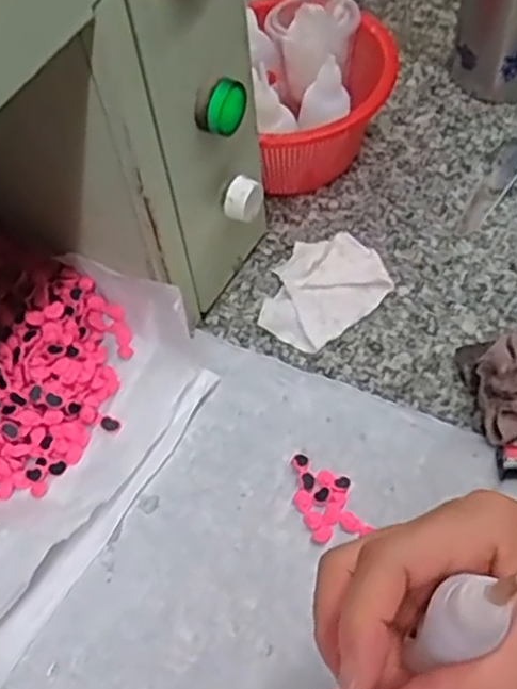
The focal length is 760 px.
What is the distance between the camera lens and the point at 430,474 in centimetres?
44.2

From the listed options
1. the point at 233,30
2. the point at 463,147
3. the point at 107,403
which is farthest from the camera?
the point at 463,147

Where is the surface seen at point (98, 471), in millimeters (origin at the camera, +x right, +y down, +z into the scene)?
(-92, 73, 430)

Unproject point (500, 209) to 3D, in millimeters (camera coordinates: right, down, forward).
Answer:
(169, -93, 552)

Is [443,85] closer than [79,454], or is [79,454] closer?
[79,454]

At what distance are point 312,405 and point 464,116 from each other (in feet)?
0.918

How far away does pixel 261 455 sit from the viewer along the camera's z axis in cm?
45.2

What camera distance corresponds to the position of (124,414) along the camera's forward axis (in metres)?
0.448

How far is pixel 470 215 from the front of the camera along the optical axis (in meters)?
0.550

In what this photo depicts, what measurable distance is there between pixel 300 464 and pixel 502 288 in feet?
0.610

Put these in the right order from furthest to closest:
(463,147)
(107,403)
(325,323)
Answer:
1. (463,147)
2. (325,323)
3. (107,403)

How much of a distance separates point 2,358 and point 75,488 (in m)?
0.092

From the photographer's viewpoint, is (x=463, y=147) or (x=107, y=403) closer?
(x=107, y=403)

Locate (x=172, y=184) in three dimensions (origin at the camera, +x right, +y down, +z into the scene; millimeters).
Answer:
(-47, -85, 418)

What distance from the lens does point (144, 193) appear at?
1.299ft

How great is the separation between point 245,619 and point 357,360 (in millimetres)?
178

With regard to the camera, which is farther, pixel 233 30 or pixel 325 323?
pixel 325 323

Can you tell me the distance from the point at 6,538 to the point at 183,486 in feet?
0.345

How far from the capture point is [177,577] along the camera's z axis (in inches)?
16.24

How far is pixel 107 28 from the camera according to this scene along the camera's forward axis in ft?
1.091

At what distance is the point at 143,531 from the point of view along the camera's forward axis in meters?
0.430

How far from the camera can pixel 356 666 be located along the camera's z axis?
0.715 ft

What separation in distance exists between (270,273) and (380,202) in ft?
0.326
